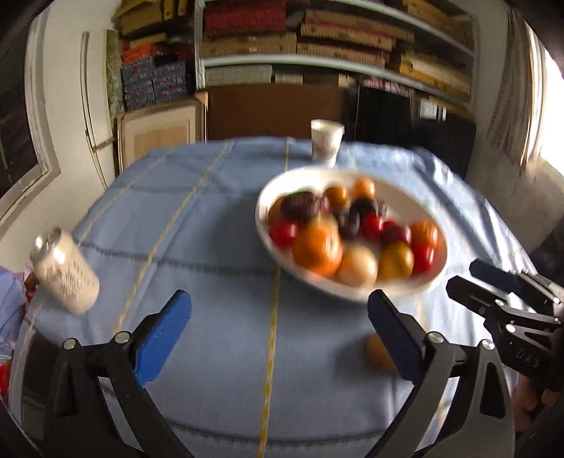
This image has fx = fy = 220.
[request] From where this photo was taken, how far away is the white bowl at (x=434, y=278) in meters?
[reply] 0.180
[request] What's the straight distance from pixel (x=355, y=385) over to the tablecloth at (x=212, y=218) in meters?
[reply] 0.268
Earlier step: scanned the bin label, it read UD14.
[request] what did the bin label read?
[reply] UD14
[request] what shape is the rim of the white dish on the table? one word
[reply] round
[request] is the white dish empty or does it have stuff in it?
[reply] full of fruit
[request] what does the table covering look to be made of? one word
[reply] fabric
[request] Estimate, in the real 3D scene, the distance from the white bowl at (x=434, y=278) to the white paper cup at (x=326, y=143). (in meters)
[reply] 0.336
